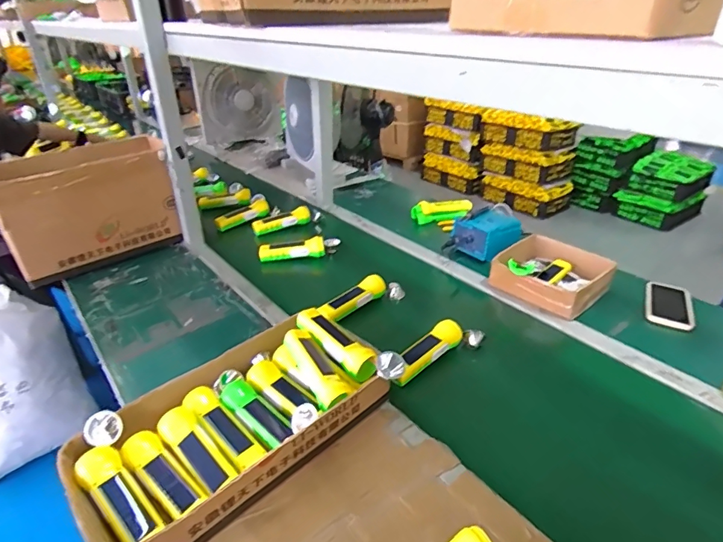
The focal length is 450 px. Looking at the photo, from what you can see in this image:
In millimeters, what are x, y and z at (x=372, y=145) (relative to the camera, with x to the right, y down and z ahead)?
(49, -589, 2117)

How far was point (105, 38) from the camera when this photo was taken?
1.206 metres

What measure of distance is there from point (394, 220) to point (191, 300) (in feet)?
2.103

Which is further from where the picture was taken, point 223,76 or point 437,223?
point 223,76

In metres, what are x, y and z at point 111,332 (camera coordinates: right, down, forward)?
(-0.494, 0.121, 0.891)

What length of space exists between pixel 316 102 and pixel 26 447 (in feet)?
4.470

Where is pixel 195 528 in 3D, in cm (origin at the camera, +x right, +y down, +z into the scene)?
(-18.9, 29.3, 51.3)

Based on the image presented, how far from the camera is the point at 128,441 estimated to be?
59.9 centimetres

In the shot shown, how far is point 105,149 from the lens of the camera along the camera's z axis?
1.098 metres

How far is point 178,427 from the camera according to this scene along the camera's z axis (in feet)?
2.062

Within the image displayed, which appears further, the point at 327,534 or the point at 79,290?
the point at 79,290

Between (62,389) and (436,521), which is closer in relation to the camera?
(436,521)

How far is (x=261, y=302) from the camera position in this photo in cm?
100.0

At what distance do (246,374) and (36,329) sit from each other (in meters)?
0.995

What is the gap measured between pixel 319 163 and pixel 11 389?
1147 mm

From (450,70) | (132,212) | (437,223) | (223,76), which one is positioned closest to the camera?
(450,70)

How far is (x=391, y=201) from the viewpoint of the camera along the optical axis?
148.2 centimetres

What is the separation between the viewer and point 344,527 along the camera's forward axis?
557mm

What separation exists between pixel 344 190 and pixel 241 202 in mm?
344

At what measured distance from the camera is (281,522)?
0.567 m

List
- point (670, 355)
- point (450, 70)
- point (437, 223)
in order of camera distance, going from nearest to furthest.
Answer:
point (450, 70), point (670, 355), point (437, 223)

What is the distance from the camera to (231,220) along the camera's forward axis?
1304 millimetres

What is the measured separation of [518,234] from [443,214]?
253 millimetres
